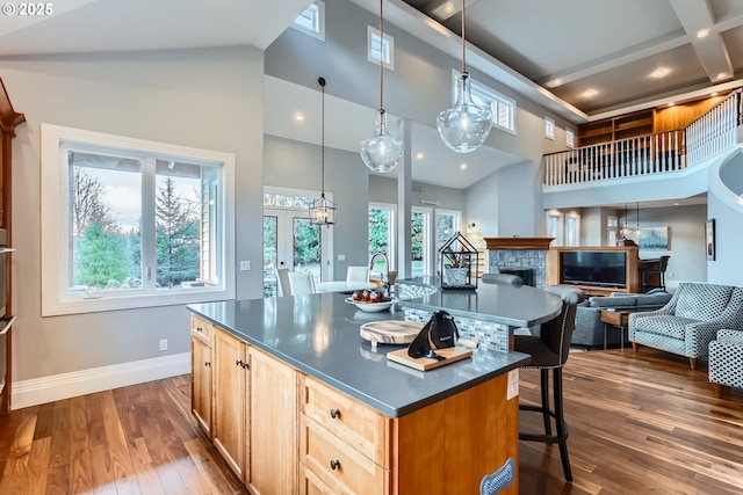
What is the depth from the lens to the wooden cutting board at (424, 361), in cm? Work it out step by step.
Edge pixels: (386, 357), (472, 355)
True span parallel to the image plane: about 32.2 cm
Span in the image = sqrt((472 - 386)^2 + (357 - 355)^2) = 86 px
Focal length: about 360 px
Distance = focal length * true span / span in the image = 360 * 32.2 / 86 = 134.8 cm
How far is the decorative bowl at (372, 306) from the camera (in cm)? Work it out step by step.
Edge pixels: (345, 302), (392, 304)
True span parallel to the image plane: about 30.1 cm
Span in the image = sqrt((392 - 345)^2 + (304 - 302)^2) = 47 px
Distance = focal length * true span / span in the image = 360 * 30.1 / 47 = 230.6 cm
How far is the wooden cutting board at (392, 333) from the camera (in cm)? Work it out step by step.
Edge pixels: (359, 331), (423, 327)
True span parallel to the image plane: about 28.0 cm
Span in the image = sqrt((423 - 359)^2 + (331 - 327)^2) = 64 px
Distance = focal length * true span / span in the image = 360 * 28.0 / 64 = 157.5 cm
